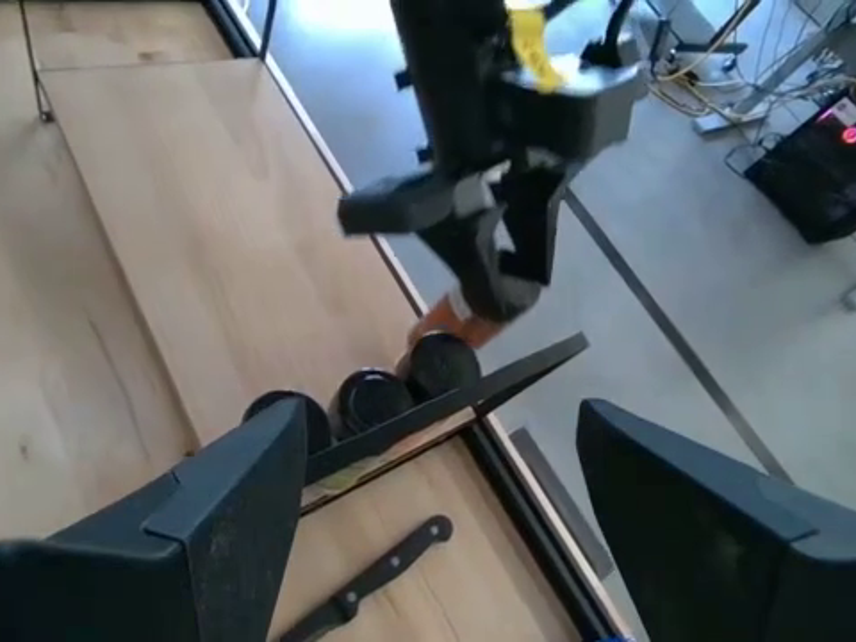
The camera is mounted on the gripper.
Compared with the jaws, the dark knife at (334,614) is off to the left.
The dark knife at (334,614) lies ahead of the gripper tips, along the gripper axis, by 0.192 meters.
In image space, the end effector points at the dark knife at (334,614) after moving down.
